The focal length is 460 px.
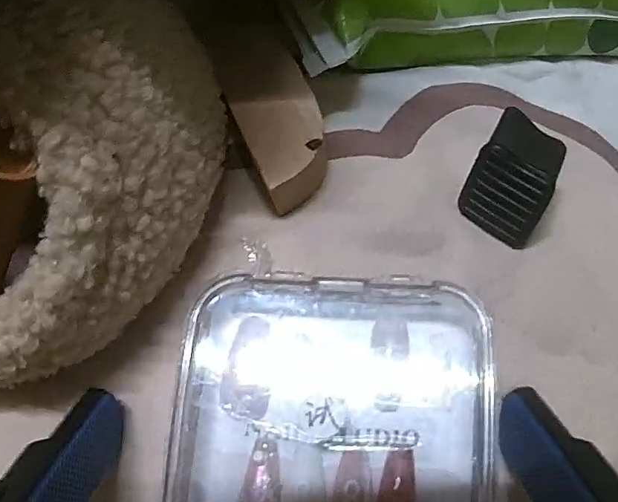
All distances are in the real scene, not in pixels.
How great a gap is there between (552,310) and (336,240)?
66 millimetres

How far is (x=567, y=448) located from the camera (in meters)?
0.07

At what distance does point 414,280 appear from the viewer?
4.72 inches

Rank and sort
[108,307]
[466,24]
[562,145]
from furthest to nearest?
1. [466,24]
2. [562,145]
3. [108,307]

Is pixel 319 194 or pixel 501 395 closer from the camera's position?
pixel 501 395

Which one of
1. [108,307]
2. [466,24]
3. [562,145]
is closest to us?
[108,307]

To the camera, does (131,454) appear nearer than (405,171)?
Yes

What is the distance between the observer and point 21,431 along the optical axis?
0.10m

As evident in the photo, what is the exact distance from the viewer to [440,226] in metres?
0.13

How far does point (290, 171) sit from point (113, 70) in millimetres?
54

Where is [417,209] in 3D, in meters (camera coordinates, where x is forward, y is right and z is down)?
(0.130, 0.032, -0.012)

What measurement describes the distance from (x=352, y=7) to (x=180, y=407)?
0.13m

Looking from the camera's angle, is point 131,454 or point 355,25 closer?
point 131,454

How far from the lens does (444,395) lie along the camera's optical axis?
10.5 centimetres

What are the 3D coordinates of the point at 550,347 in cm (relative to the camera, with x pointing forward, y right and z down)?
(11.1, 6.7, 2.6)

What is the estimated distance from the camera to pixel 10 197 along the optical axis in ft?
0.25

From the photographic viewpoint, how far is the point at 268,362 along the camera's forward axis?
0.11 metres

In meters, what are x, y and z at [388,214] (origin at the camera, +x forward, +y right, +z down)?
(0.129, 0.023, -0.010)

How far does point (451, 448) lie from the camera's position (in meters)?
0.10

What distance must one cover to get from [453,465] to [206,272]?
0.08 m

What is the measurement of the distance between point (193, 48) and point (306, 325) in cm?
8.1

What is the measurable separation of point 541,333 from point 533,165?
0.05 m

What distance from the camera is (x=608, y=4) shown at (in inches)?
5.49
